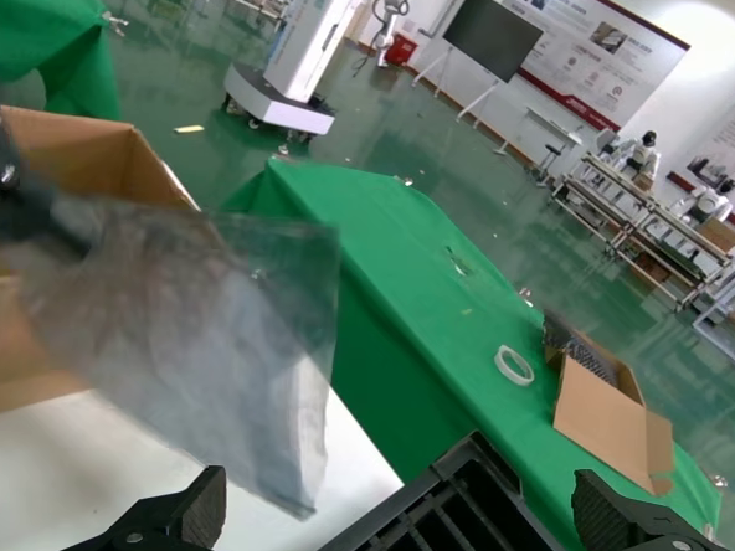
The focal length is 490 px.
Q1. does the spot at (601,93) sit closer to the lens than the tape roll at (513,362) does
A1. No.

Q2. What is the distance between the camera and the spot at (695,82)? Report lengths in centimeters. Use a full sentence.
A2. The spot at (695,82) lies at roughly 585.4 centimeters from the camera.

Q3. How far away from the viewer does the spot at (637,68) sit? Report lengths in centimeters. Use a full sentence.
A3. The spot at (637,68) has a depth from the camera of 598.8 centimeters.

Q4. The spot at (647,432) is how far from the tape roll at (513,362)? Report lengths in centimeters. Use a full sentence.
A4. The direct distance between the tape roll at (513,362) and the spot at (647,432) works out to 32.6 centimeters.

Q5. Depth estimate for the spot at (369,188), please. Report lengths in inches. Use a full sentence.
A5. In this image, the depth of the spot at (369,188) is roughly 53.7 inches.

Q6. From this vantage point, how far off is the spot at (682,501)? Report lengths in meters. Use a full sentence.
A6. The camera is separated from the spot at (682,501) by 0.949 meters.

